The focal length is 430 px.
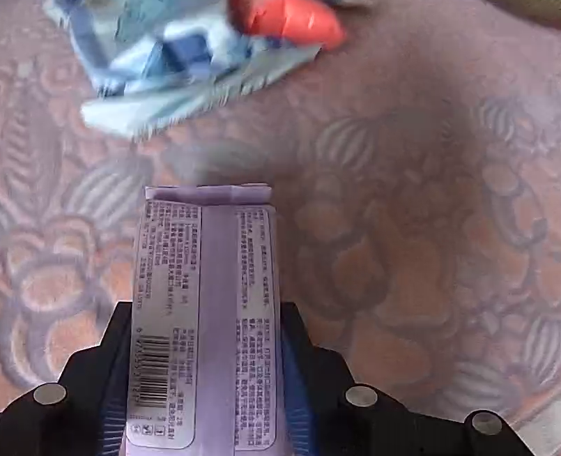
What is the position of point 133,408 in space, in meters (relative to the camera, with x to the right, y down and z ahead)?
(-0.034, 0.045, 0.093)

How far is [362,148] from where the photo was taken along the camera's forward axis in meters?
0.176

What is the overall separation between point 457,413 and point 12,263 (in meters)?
0.162

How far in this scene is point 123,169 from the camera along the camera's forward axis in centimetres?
15.2

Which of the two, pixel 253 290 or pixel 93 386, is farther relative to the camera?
pixel 253 290

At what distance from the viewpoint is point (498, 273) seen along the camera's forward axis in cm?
15.9

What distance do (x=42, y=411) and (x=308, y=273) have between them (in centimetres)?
9.7

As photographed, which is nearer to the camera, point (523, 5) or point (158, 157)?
point (158, 157)

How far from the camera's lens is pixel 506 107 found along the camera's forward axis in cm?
21.3

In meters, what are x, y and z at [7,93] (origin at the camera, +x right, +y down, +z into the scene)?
(-0.123, -0.061, 0.159)

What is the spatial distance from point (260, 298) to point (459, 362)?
0.080 m

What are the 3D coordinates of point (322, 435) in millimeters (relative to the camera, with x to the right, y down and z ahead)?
(9, 39, 74)

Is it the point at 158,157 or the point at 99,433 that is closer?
the point at 99,433

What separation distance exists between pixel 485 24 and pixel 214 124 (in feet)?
0.726

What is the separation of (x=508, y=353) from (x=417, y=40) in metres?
0.176

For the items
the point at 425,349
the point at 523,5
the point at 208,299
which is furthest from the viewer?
the point at 523,5

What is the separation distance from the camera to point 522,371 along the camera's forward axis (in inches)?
5.48

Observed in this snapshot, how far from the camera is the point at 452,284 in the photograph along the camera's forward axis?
153 millimetres

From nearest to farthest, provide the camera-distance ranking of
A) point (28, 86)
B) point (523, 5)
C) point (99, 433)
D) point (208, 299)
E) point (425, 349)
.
point (99, 433) → point (208, 299) → point (425, 349) → point (28, 86) → point (523, 5)

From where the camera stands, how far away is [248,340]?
0.106 metres

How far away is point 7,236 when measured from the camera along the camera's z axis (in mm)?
130

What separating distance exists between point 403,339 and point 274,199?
6.8 centimetres

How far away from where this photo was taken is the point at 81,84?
16.9 centimetres
